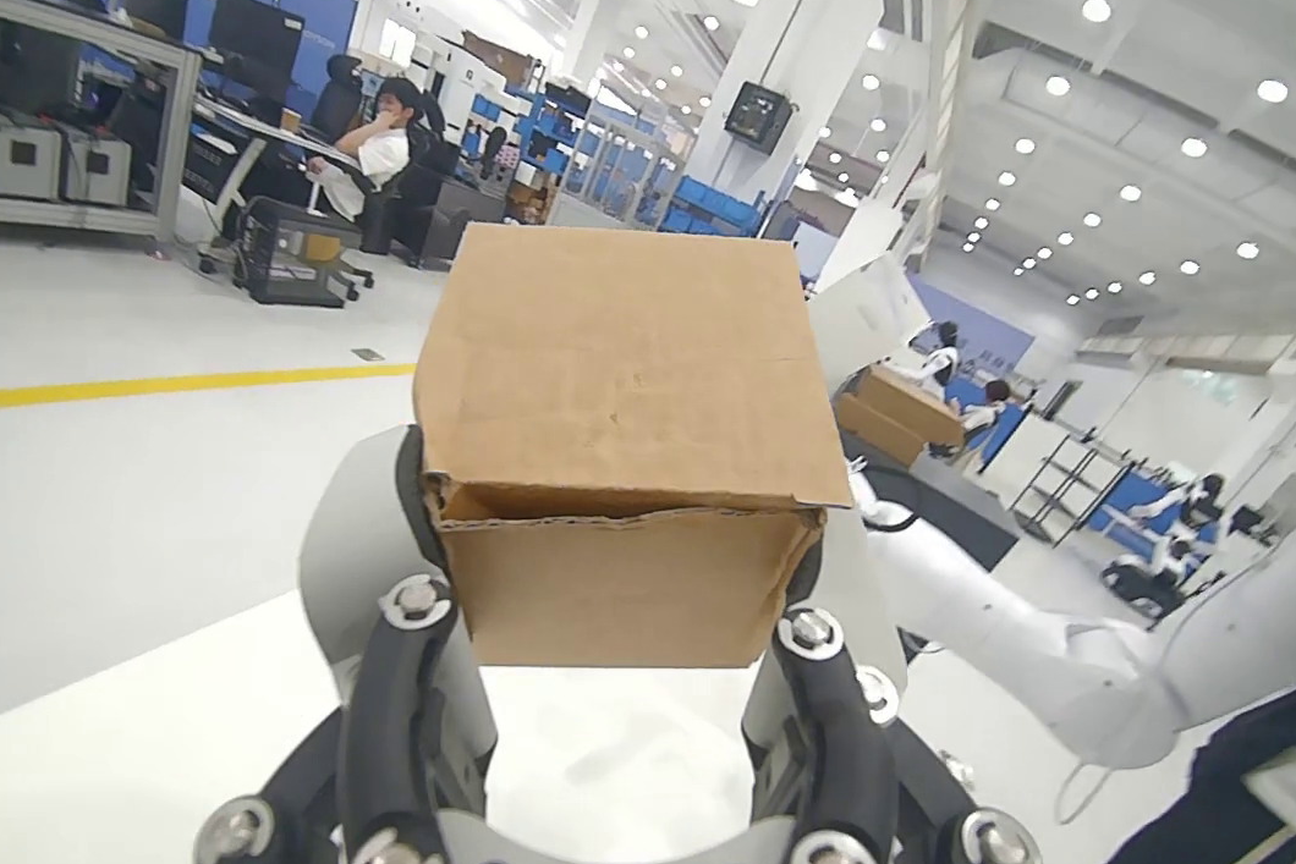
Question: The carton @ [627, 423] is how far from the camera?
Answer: The carton @ [627, 423] sits about 10.4 centimetres away.

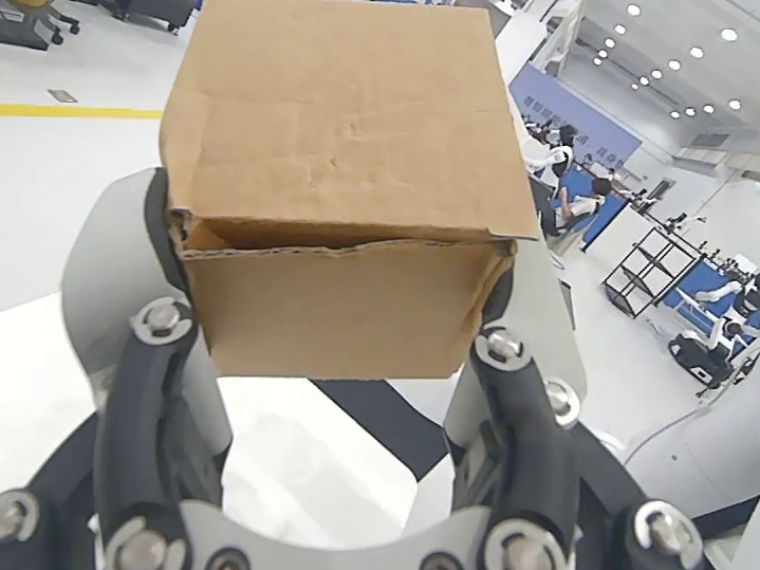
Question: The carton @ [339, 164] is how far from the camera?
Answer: The carton @ [339, 164] sits about 10.3 centimetres away.

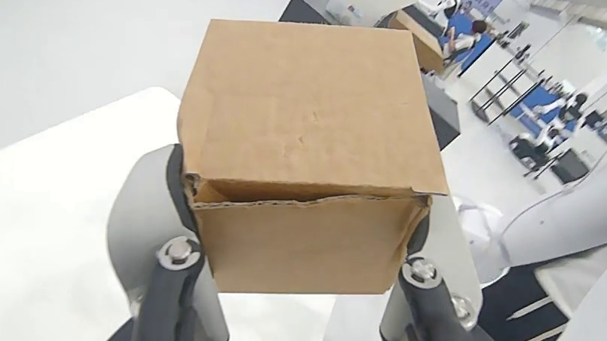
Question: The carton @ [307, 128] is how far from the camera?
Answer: The carton @ [307, 128] sits about 10.5 centimetres away.

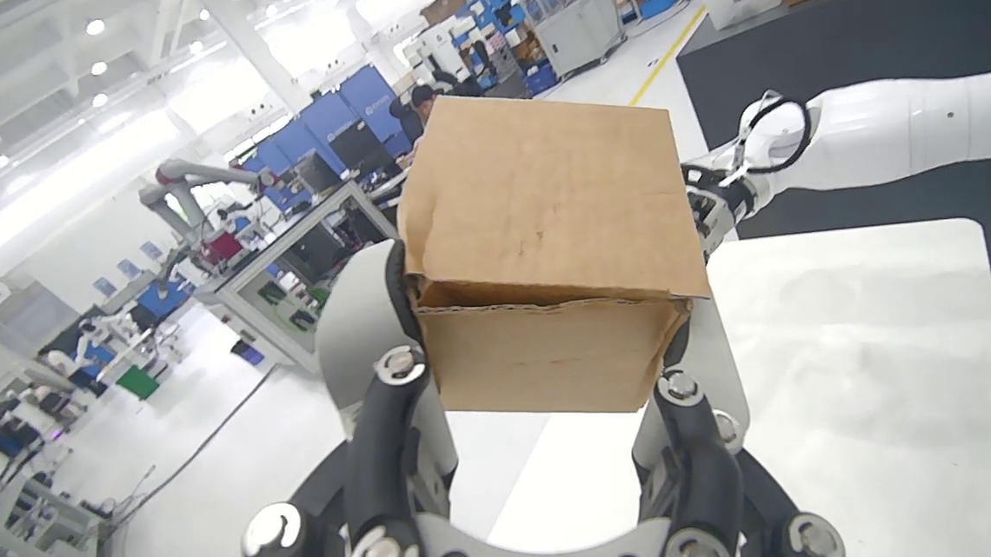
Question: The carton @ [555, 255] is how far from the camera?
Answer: The carton @ [555, 255] sits about 10.4 centimetres away.

